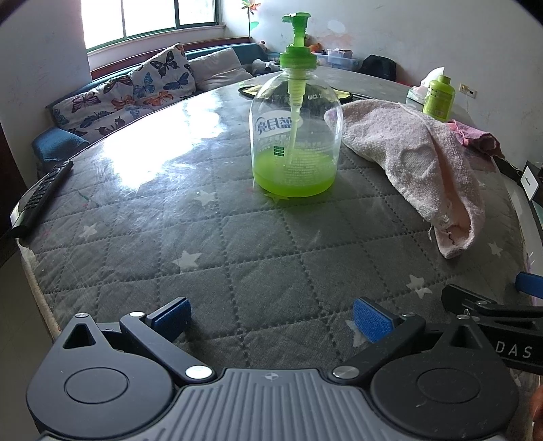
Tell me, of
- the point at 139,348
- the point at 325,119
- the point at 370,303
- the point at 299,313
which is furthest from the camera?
the point at 325,119

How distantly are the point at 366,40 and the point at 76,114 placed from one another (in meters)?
2.546

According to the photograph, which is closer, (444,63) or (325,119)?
(325,119)

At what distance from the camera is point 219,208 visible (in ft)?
0.735

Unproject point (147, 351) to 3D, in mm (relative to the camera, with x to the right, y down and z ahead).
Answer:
(-41, 37, 69)

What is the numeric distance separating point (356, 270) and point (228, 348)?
0.343 feet

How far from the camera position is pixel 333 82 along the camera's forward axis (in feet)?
2.118

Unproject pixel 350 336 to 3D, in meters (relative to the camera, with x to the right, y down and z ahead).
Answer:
(0.048, 0.061, 0.142)

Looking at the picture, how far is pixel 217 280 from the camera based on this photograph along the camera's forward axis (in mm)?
171

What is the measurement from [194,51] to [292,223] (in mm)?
2471

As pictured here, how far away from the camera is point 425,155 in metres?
0.193

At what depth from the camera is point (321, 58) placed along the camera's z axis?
199.1 cm

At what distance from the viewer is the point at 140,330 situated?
79mm

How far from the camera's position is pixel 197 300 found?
159 mm

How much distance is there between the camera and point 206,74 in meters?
1.790

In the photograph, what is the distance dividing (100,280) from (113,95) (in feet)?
5.745

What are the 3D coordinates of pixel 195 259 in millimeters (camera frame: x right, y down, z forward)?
(-58, 17, 184)

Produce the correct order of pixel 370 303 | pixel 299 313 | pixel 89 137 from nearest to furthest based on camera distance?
pixel 370 303 < pixel 299 313 < pixel 89 137

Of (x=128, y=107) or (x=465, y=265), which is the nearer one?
(x=465, y=265)

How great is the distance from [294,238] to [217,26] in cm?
344.6

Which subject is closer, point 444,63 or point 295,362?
point 295,362

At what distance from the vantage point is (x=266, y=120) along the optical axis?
0.186m

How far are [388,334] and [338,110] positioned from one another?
7.24 inches
